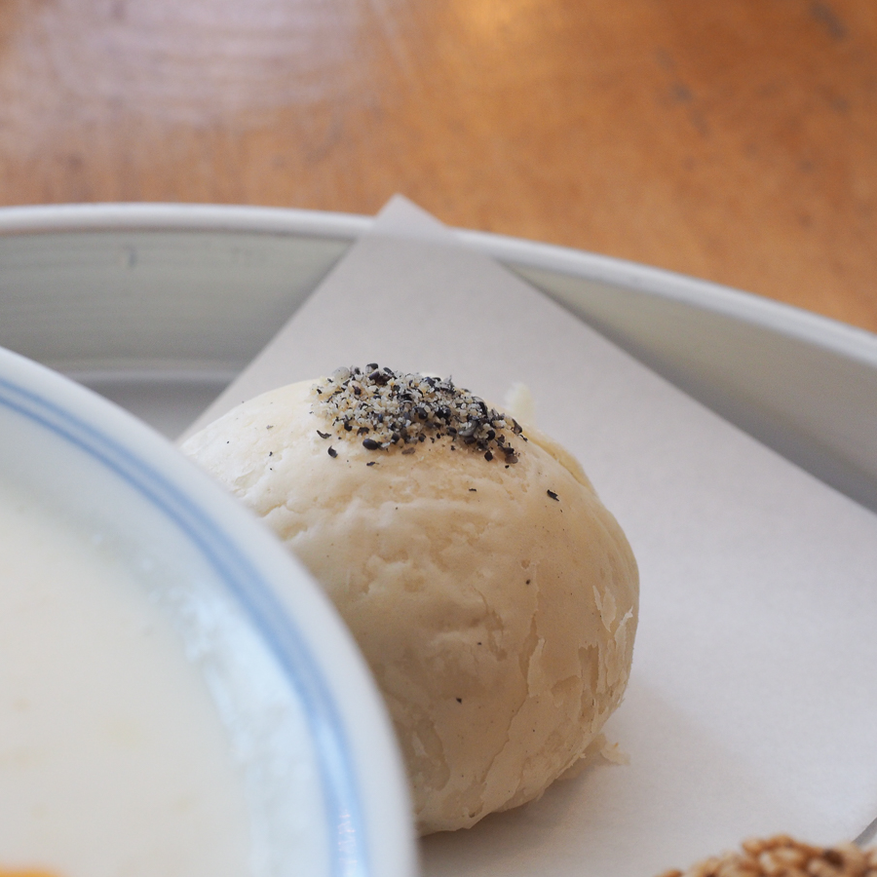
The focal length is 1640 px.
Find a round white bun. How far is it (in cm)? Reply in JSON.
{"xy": [448, 590], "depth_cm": 19.8}
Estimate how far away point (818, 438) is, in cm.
25.8
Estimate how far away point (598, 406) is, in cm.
26.1
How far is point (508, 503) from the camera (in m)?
0.205
